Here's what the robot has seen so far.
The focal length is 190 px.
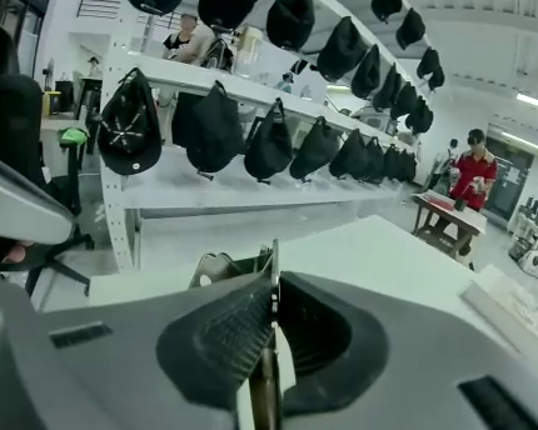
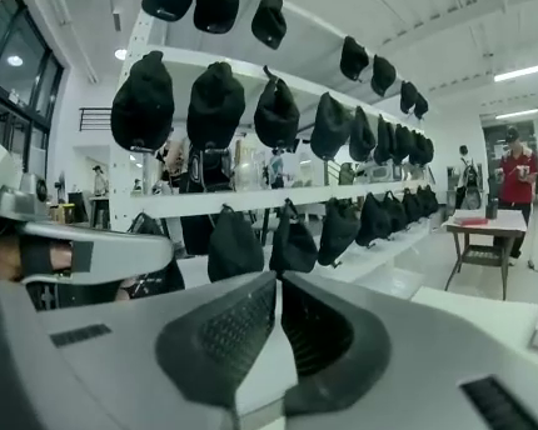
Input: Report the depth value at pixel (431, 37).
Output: 109.4 cm
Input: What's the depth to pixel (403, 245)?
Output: 110.4 cm
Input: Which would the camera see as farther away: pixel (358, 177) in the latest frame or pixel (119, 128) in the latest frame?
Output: pixel (358, 177) in the latest frame
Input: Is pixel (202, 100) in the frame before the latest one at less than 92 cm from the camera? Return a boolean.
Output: true
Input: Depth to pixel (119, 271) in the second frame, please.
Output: 11.0 cm
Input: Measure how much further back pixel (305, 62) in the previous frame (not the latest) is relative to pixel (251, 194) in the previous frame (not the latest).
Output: 36.0 cm
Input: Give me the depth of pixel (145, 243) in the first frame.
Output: 98.3 cm
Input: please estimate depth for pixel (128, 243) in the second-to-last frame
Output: 55.9 cm
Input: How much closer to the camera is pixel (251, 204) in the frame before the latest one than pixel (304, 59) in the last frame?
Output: 20.7 cm
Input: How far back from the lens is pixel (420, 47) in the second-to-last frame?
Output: 82.7 cm
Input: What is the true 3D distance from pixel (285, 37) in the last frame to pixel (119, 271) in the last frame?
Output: 117.1 cm
